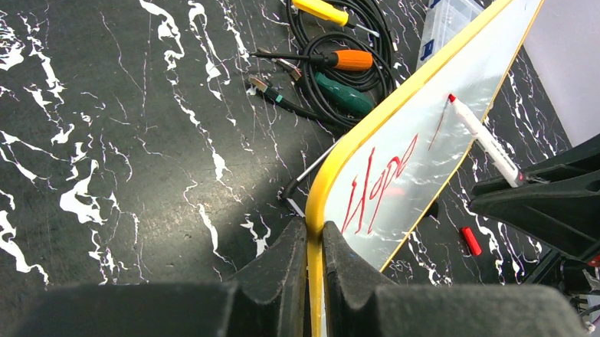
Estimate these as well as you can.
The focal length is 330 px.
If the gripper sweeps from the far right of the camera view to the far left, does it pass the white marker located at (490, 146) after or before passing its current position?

before

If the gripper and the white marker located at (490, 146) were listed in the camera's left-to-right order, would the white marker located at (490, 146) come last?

yes

